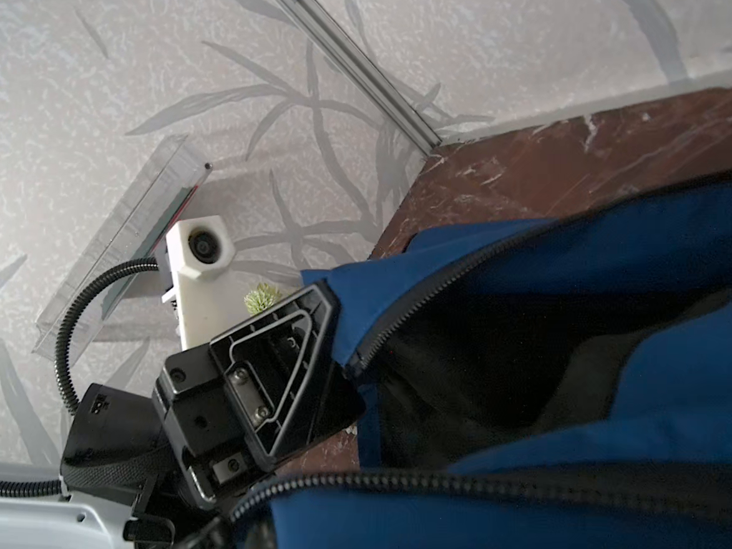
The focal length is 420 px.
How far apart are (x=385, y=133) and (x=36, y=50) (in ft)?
1.961

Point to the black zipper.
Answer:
(466, 484)

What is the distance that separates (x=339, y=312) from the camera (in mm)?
171

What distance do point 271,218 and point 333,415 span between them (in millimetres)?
590

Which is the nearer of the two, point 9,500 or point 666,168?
point 9,500

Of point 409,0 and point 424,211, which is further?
point 424,211

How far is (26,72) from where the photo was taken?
1.740ft

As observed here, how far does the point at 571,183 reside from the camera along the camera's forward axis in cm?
55.2

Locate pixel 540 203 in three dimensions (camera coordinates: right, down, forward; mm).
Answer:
(199, -79, 570)

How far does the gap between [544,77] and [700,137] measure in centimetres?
22.0

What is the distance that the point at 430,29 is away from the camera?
2.164 feet

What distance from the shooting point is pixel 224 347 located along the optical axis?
0.203m

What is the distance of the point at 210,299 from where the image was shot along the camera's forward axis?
236 mm

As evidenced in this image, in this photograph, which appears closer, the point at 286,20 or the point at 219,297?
the point at 219,297

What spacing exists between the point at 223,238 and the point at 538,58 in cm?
53.8

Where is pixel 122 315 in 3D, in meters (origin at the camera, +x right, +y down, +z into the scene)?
(-0.411, 0.064, 0.640)

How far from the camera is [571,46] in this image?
23.02 inches

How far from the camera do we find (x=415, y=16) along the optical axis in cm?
65.2
